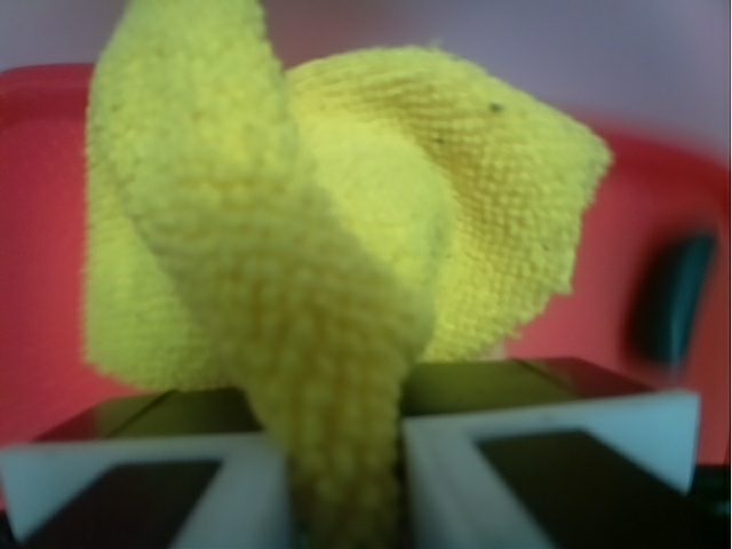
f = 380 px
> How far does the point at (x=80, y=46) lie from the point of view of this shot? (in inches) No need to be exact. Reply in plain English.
The range from the camera to the point at (x=80, y=46) is 6 inches.
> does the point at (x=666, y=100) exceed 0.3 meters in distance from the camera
no
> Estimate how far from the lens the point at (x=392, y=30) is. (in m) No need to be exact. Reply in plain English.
From the viewpoint of this photo, the point at (x=392, y=30) is 0.16 meters away.
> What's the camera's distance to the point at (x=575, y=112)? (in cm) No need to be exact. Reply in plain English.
The point at (x=575, y=112) has a depth from the camera of 16 centimeters.
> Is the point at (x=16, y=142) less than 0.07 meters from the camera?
no
